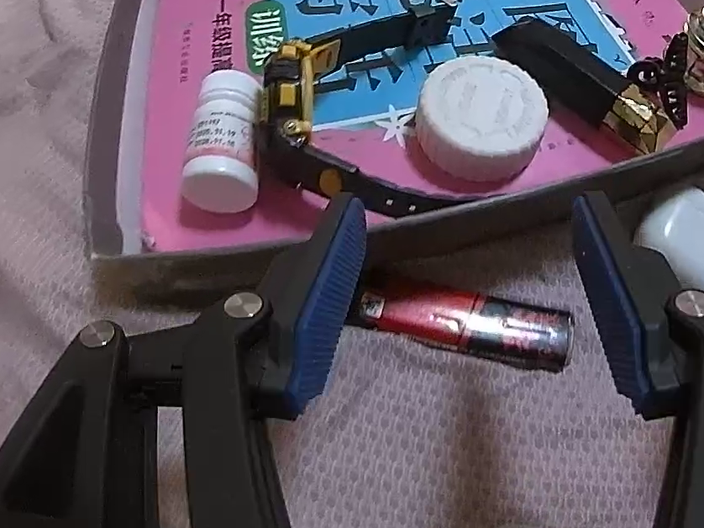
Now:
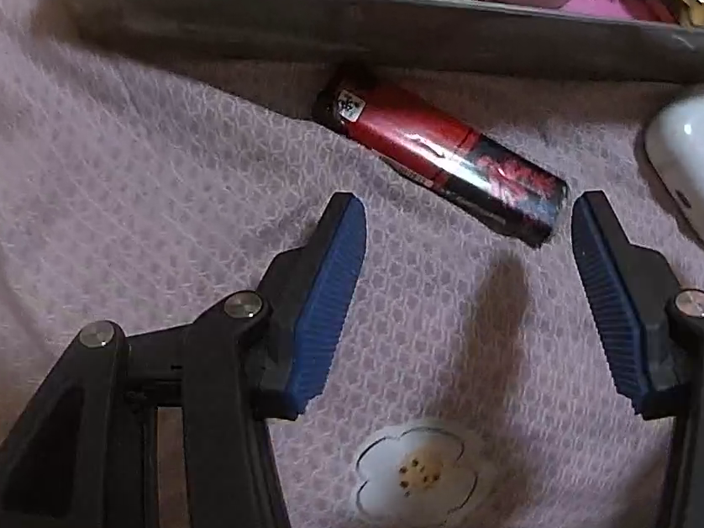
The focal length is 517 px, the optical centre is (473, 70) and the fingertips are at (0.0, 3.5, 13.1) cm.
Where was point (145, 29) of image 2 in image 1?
[189, 287]
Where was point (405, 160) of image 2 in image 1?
[430, 335]
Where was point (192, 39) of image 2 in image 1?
[226, 286]
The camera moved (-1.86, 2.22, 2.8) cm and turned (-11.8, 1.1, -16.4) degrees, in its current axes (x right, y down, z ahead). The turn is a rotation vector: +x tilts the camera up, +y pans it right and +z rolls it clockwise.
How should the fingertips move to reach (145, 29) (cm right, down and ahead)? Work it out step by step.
Match in image 1: (189, 287)
Lens distortion: too large to triangulate
Depth by eye ≈ 11.2 cm
Right of the camera ≈ -8.3 cm
Down from the camera ≈ -1.1 cm
From the fingertips = (right, down, depth) − fingertips = (-8.3, -1.1, 11.2) − (0.0, 3.5, 13.1) = (-8.3, -4.6, -1.9) cm
Between the fingers? no
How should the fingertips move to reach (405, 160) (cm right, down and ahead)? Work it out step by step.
Match in image 1: (430, 335)
Lens distortion: too large to triangulate
Depth by eye ≈ 14.2 cm
Right of the camera = (x − centre x) × depth ÷ focal length = (405 − 473) × 14.2 ÷ 517 = -1.9 cm
Down from the camera = (y − centre y) × depth ÷ focal length = (160 − 70) × 14.2 ÷ 517 = 2.5 cm
From the fingertips = (right, down, depth) − fingertips = (-1.9, 2.5, 14.2) − (0.0, 3.5, 13.1) = (-1.9, -1.0, 1.1) cm
Between the fingers? maybe
